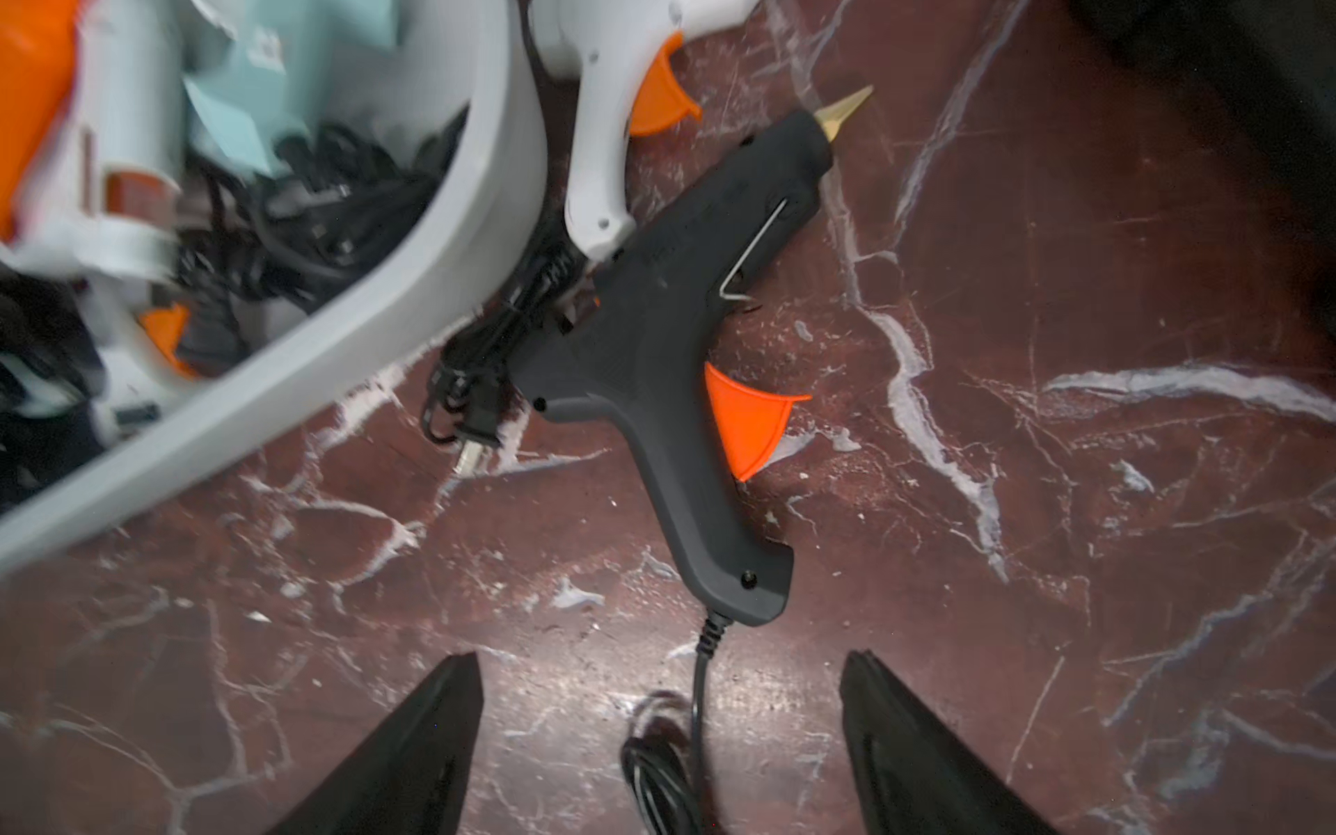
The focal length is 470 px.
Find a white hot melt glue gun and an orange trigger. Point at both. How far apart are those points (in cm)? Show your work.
White hot melt glue gun: pixel (605, 42), depth ≈ 18.9 cm
Orange trigger: pixel (749, 412), depth ≈ 18.7 cm
Difference in the image plane ≈ 15.1 cm
Depth difference = 18.9 - 18.7 = 0.2 cm
Distance = √(difference in the image plane² + depth difference²) = √(15.1² + 0.2²) = 15.1 cm
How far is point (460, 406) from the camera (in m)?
0.211
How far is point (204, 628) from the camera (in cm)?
26.1
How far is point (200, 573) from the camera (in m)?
0.261
